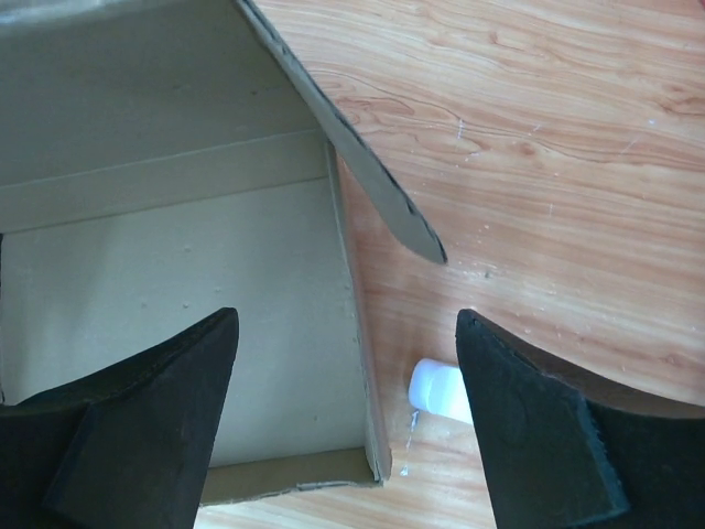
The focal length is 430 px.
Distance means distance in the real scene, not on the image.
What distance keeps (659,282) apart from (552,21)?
0.626 ft

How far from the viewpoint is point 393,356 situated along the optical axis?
0.28 m

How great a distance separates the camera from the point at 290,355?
28.1 cm

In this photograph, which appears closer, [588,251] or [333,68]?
[588,251]

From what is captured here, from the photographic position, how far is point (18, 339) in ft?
0.97

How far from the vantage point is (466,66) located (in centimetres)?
29.6

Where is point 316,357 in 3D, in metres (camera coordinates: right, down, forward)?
(-0.021, 0.062, 0.279)

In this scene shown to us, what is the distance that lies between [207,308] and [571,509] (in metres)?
0.25

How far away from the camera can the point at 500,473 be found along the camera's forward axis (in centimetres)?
10.7

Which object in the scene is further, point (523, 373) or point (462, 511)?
point (462, 511)

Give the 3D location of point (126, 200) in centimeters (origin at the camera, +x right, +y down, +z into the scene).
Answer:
(-15.4, -4.3, 29.3)

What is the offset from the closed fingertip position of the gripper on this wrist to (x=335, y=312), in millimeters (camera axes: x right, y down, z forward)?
(-3, 14, 133)

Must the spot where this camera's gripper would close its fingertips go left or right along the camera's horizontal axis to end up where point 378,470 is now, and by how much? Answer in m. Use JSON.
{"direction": "right", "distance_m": 0.021}

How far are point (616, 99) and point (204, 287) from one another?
12.03 inches

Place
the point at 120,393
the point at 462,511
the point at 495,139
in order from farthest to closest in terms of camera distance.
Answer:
the point at 495,139 > the point at 462,511 > the point at 120,393

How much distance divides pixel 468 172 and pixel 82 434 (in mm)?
267

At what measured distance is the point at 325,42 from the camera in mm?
305

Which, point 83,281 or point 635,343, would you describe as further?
point 83,281

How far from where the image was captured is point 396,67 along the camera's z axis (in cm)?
29.9

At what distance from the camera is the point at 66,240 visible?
11.84 inches

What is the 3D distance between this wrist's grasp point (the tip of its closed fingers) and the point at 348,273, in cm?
13.0

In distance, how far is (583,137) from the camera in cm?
28.4

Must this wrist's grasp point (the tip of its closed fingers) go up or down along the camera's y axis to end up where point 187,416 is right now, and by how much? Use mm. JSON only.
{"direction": "down", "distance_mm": 19}

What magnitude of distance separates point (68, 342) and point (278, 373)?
0.486 ft

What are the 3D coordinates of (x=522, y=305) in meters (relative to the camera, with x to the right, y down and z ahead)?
(0.111, 0.028, 0.274)

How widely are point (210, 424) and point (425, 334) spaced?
6.96 inches

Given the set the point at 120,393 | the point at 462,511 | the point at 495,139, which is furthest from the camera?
the point at 495,139
